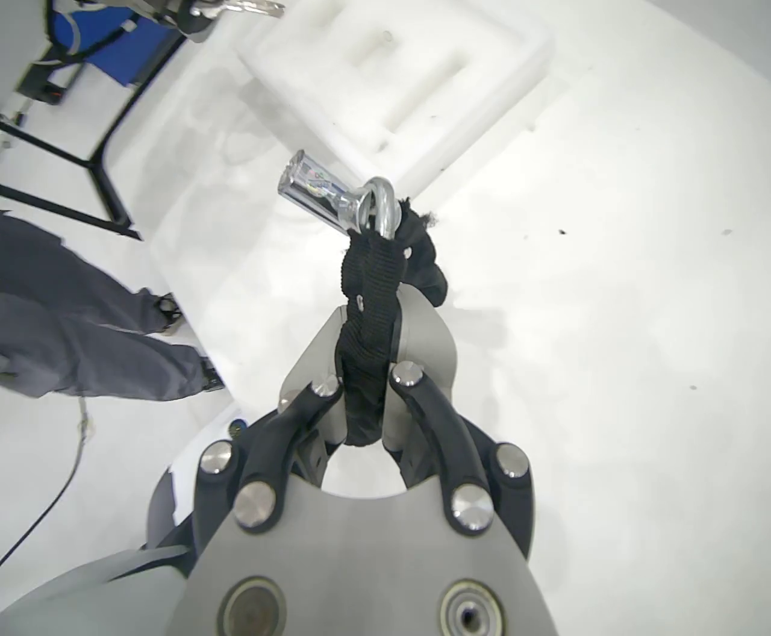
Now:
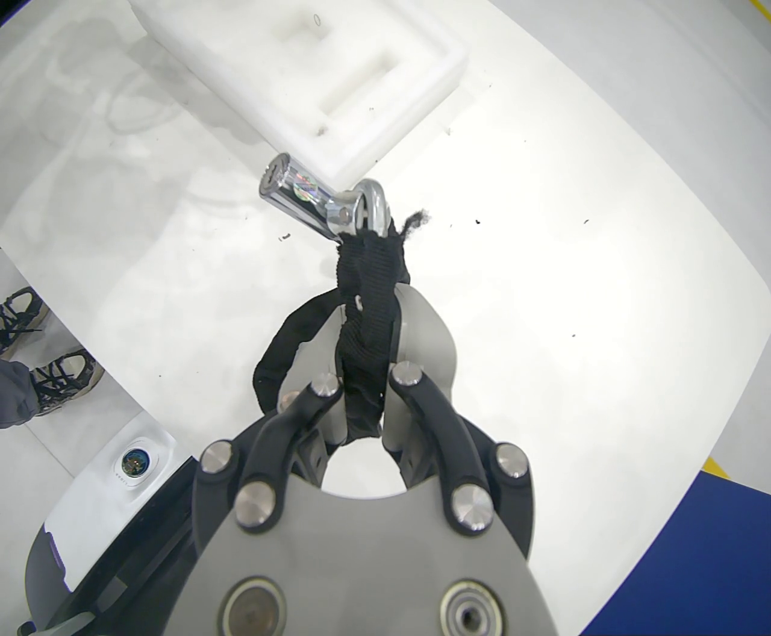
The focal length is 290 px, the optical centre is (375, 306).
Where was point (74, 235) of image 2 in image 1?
[197, 247]
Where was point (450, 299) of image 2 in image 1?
[516, 323]
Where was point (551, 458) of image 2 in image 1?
[635, 540]
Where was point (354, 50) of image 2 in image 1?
[421, 59]
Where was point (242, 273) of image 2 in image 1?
[310, 282]
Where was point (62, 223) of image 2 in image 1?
[190, 237]
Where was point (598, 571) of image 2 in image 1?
out of view
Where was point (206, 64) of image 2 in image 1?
[290, 98]
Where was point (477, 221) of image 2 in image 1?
[561, 232]
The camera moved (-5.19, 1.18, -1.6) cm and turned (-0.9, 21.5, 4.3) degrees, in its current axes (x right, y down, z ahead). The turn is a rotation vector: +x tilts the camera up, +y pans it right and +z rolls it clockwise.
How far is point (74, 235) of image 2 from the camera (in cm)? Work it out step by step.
Same point in image 1: (197, 247)
Lens distortion: too large to triangulate
Depth by eye ≈ 27.1 cm
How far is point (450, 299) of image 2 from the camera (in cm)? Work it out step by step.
Same point in image 1: (516, 323)
Lens distortion: small
With the camera's turn undone = (516, 323) rotated by (0.9, -21.5, -4.3) degrees = (398, 311)
Shift in x = 398 - 450 = -52 px
Pixels from centre = 398 - 375 = 23 px
Depth = (focal length · move right - pixels from centre · move ahead) / shift = (290 · (-5.19) - 23 · (-1.6)) / (-52) = (-1505.1 - (-36.8)) / (-52) = -1468.3 / (-52) = 28.2 cm
